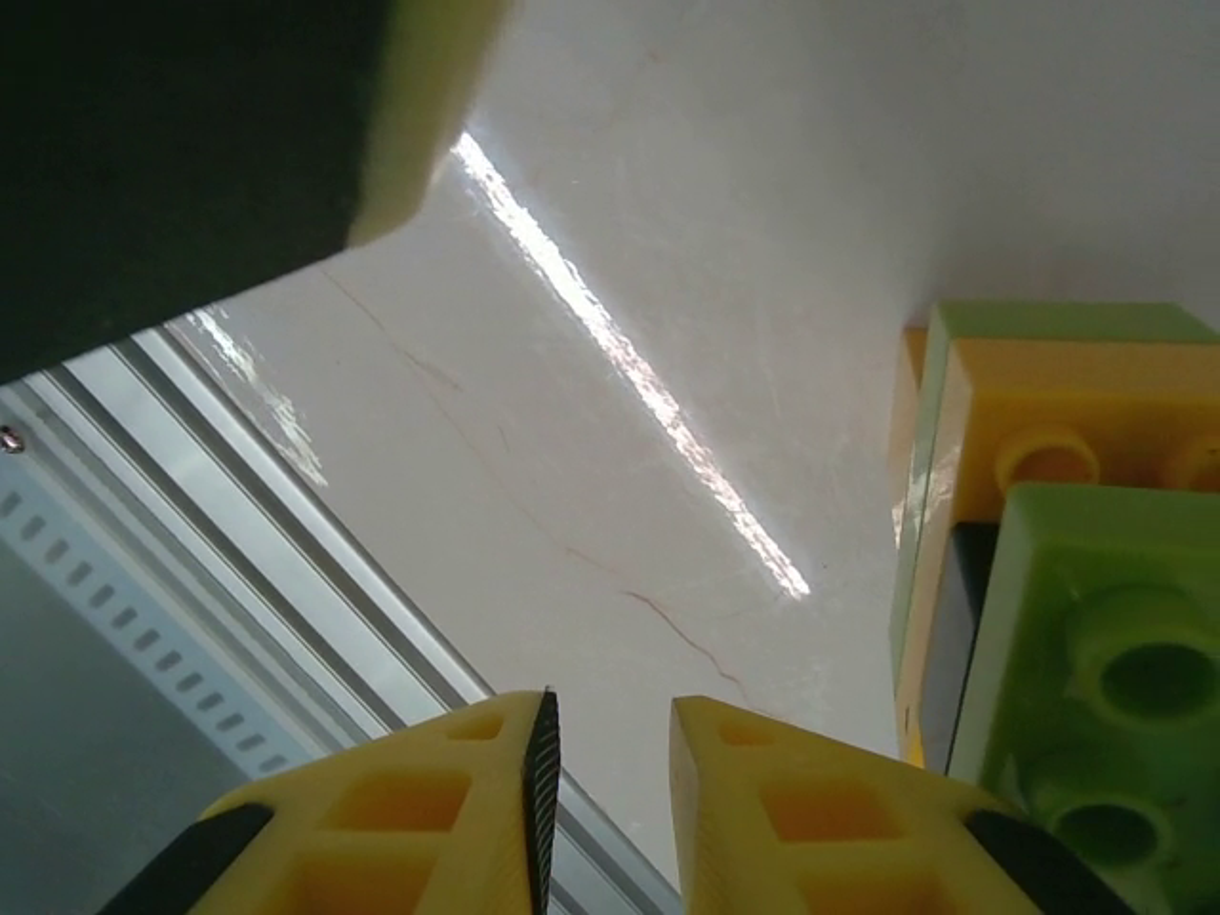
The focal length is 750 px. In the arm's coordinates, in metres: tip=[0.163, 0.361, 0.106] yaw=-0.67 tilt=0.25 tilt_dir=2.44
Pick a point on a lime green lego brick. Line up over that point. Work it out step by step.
Lime green lego brick: pixel (1091, 706)
Where the gripper would land: (714, 430)
Offset right in the picture ≈ 0.047 m
Offset up in the picture ≈ 0.022 m, after correcting for the viewing angle (in raw pixels, the point is below the landing spot)
Picture right, in the arm's axes = (cos(yaw), sin(yaw)) = (cos(-0.67), sin(-0.67)) = (0.784, -0.621)
Picture up, in the arm's axes = (-sin(yaw), cos(yaw)) = (0.621, 0.784)
Move = offset right * picture right + offset up * picture up = 0.047 * (0.784, -0.621) + 0.022 * (0.621, 0.784) = (0.051, -0.012) m
Target = tip + move = (0.163, 0.361) + (0.051, -0.012) = (0.214, 0.349) m
Length of the move = sqrt(0.051^2 + (-0.012)^2) = 0.052 m
Lined up to begin with (within 0.02 m)? 0.052 >= 0.02, so no
